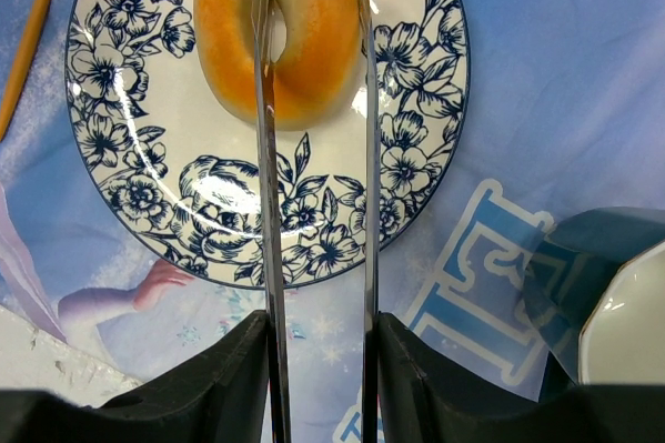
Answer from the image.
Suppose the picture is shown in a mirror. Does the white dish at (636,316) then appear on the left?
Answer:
yes
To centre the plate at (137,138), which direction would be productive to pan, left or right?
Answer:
left
